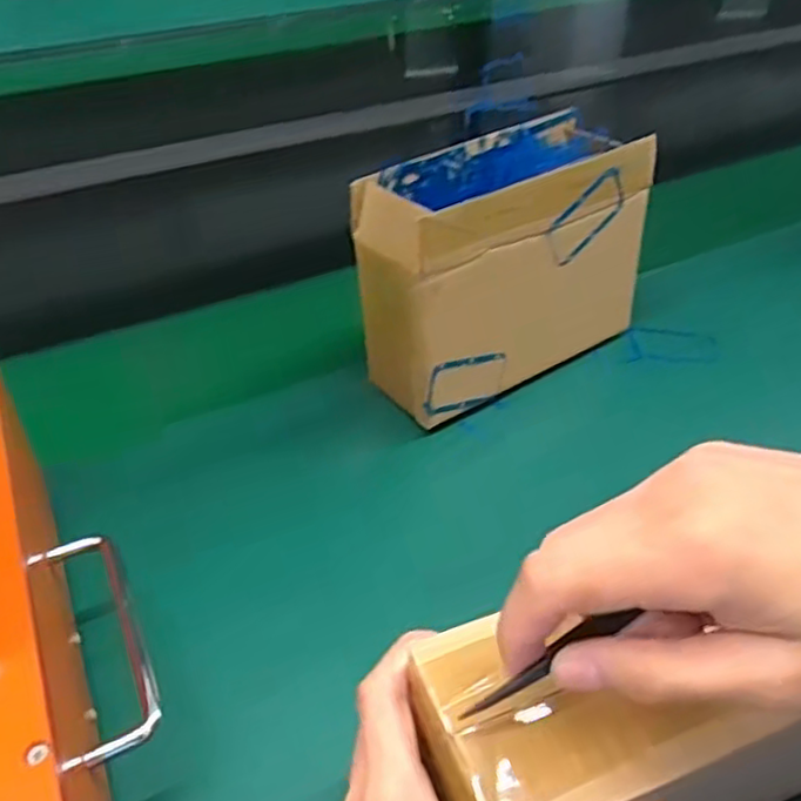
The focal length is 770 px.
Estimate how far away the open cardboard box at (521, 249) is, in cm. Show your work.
Endpoints: (372, 382), (655, 137)
Physical size ≈ 25.2 cm
Apparent size = sqrt((655 - 372)^2 + (382 - 137)^2) = 374 px
Distance = focal length * physical size / apparent size = 770 * 25.2 / 374 = 51.9 cm
